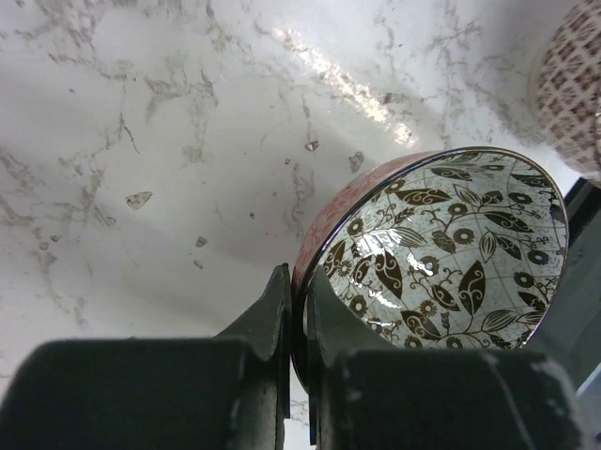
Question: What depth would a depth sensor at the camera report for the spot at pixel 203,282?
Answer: 18.2 centimetres

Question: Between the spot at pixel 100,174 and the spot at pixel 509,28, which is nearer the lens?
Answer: the spot at pixel 100,174

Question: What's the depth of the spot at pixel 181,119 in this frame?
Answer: 15.6 centimetres

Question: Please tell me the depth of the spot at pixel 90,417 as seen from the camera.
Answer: 3.0 centimetres

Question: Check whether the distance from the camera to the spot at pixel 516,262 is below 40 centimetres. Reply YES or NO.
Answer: YES

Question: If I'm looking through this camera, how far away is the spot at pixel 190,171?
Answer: 16.3 centimetres

